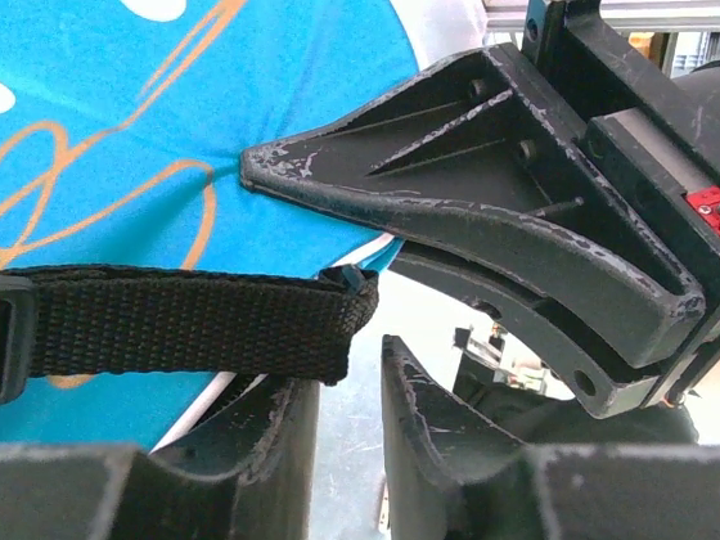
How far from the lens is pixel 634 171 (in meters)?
0.120

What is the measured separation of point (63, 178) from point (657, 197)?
5.08 inches

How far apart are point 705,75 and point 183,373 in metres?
0.152

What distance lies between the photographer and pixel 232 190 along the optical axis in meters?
0.159

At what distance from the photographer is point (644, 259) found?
0.389 ft

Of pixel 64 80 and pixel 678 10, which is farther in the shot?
pixel 678 10

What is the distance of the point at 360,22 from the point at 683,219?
0.135 meters

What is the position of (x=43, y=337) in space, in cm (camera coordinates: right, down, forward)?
(-5.2, 1.1, 9.0)

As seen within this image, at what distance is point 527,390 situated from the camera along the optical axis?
1106 millimetres

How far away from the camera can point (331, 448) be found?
556 millimetres

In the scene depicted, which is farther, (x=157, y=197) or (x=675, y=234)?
(x=157, y=197)

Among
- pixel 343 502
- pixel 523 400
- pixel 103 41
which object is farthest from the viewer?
pixel 523 400

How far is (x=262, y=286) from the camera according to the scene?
103 mm

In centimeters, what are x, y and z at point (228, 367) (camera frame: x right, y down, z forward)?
(-2.5, 1.8, 10.4)

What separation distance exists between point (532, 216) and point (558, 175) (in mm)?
19

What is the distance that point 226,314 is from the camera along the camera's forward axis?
0.334ft

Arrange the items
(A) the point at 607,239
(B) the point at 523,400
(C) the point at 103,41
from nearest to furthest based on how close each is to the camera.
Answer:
(A) the point at 607,239
(C) the point at 103,41
(B) the point at 523,400

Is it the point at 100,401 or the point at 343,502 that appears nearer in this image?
the point at 100,401

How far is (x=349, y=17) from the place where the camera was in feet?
0.652

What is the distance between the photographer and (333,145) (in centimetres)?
16.6

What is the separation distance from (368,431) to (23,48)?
0.552 m

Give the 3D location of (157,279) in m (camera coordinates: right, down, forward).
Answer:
(-0.036, 0.002, 0.097)
